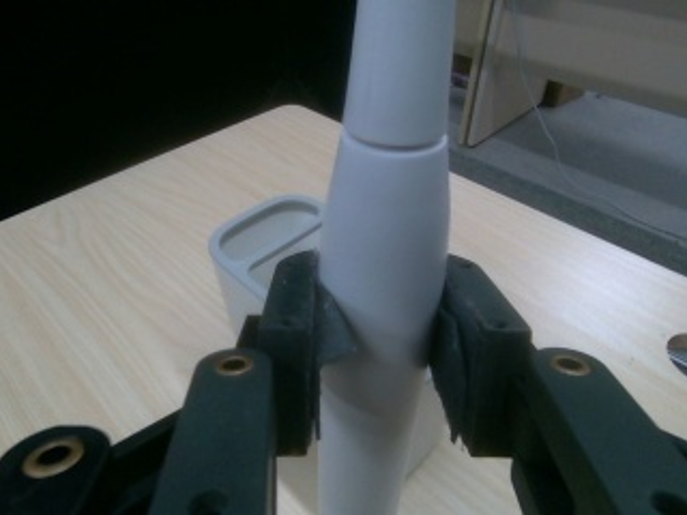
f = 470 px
Q: Need to know how much deeper the spot at pixel (477,35) is than the spot at pixel (518,265). Use centimeters. Tell me briefly.
A: I'd say 117cm.
Q: Estimate the distance between the camera and the spot at pixel (381,398). Use centimeters. Tell me briefly.
A: 10cm.
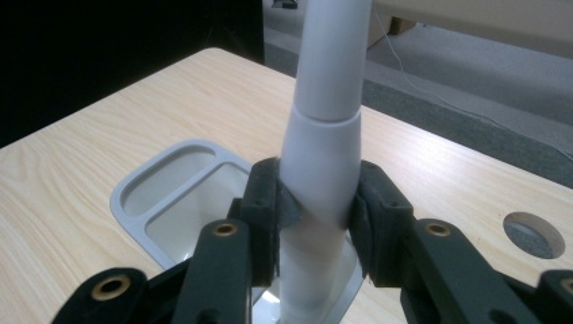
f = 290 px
Q: Need to know how much deeper the spot at pixel (400,54) is than the spot at pixel (42,145). Use centimeters. Tell me briefly.
A: I'd say 146cm.
Q: Estimate the distance between the camera and the spot at pixel (410,132). Use centimeters. Tell me briefly.
A: 38cm.
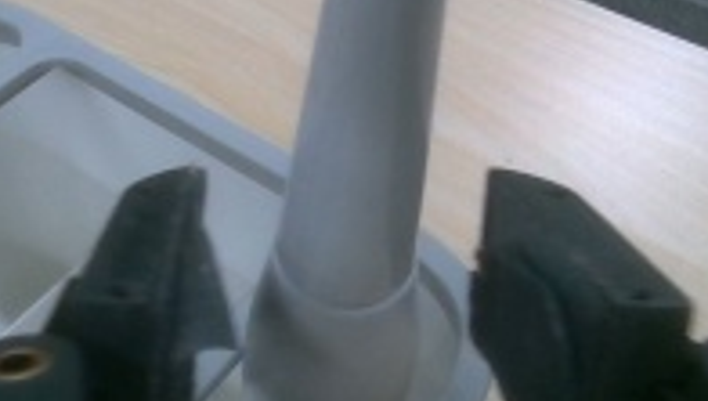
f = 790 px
Q: Need to know how much deeper the spot at pixel (456,27) is than the spot at pixel (438,352). Use centimeters. Tell me briefly.
A: I'd say 23cm.
Q: Estimate the distance between the camera and the spot at pixel (662,218). Use centimeters. Tell me briefly.
A: 30cm.
